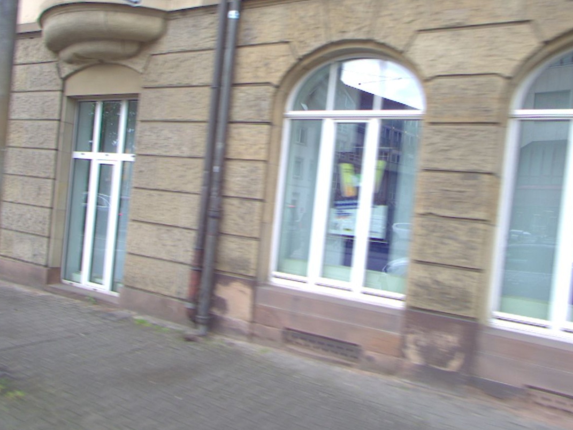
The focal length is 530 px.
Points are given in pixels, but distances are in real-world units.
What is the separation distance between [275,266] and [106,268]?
103 inches

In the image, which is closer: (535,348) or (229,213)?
(535,348)

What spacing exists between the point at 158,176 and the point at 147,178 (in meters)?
0.17

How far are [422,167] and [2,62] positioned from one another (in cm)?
337

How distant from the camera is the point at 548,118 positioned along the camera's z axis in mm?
4295

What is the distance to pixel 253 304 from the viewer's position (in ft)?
17.7

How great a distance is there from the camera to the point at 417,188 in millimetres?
4754

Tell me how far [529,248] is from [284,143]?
2522 mm

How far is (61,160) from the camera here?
7170 mm

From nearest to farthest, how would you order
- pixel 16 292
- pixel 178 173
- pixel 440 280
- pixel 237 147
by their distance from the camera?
pixel 440 280 < pixel 237 147 < pixel 178 173 < pixel 16 292

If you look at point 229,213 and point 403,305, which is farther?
point 229,213

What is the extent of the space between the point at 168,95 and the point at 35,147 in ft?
8.26

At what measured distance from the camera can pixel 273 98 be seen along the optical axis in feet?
17.7

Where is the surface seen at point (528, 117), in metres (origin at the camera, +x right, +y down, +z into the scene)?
(1.98, -0.76, 4.37)

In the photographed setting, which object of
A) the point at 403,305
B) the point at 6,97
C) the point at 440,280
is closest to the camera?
the point at 6,97

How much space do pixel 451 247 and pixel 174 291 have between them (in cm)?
309

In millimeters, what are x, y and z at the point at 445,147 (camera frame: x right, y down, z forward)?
(1337, -544, 4472)

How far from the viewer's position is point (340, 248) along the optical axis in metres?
5.62

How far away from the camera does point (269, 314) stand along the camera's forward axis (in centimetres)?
531

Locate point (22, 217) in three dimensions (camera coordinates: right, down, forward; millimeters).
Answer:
(-3762, 40, 7467)

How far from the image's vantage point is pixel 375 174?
5022 mm

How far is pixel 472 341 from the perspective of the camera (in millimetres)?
4293

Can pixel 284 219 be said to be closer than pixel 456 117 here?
No
